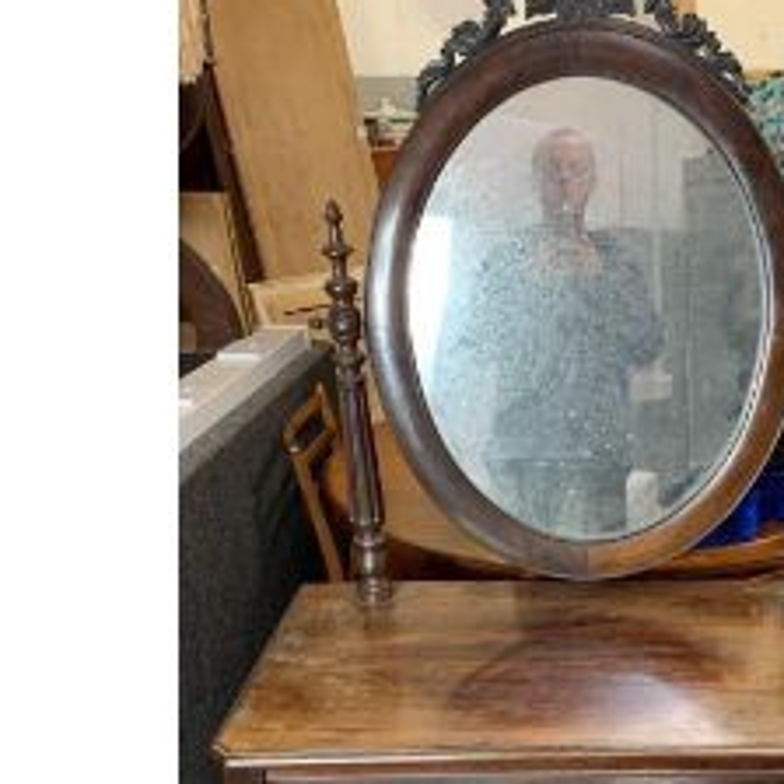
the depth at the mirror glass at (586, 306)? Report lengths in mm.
Approximately 2026 mm.

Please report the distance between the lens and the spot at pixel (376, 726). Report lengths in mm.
Roughly 1891 mm.

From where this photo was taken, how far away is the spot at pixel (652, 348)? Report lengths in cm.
Somewhere near 204.1 cm.

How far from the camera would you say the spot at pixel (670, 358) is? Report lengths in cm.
204.6 cm from the camera.

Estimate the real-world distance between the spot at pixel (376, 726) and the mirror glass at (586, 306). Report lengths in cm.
~61.2 cm

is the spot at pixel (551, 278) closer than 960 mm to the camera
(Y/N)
N

